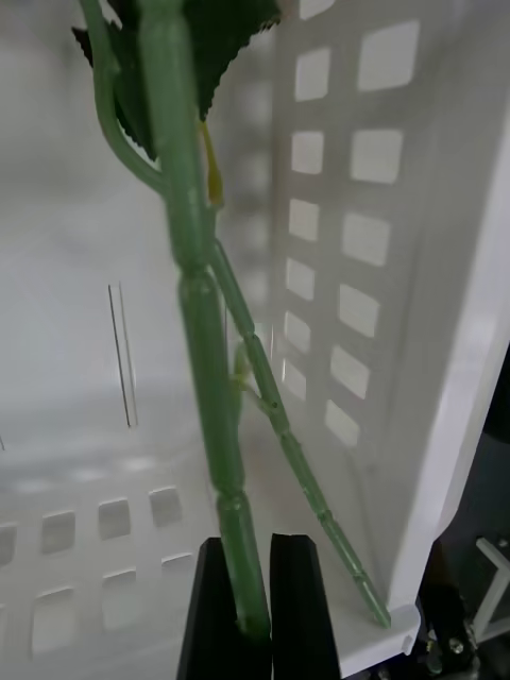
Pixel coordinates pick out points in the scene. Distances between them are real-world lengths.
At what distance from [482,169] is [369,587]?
0.152m

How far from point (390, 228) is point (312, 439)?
0.105m

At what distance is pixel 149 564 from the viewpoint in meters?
0.182

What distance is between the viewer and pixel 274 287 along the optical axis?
194mm

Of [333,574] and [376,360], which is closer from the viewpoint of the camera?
[376,360]

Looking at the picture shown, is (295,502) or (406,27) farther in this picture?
(295,502)

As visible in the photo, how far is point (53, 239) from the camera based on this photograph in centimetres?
16.0

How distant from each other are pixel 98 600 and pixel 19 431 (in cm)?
8.0

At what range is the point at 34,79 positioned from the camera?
0.451 feet

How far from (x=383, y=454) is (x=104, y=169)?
0.477 feet

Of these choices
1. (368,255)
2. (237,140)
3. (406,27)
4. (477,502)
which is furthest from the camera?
(477,502)

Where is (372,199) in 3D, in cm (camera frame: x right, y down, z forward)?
(3.8, -4.4, 12.8)

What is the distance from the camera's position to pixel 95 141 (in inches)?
5.93

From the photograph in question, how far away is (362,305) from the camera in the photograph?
0.141 m

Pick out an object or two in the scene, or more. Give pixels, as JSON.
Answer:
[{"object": "green stem", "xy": [190, 277]}]

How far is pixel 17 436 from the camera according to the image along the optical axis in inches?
7.42

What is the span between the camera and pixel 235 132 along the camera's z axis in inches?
6.48

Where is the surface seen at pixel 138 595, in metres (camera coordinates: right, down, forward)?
(-0.046, 0.105, 0.170)
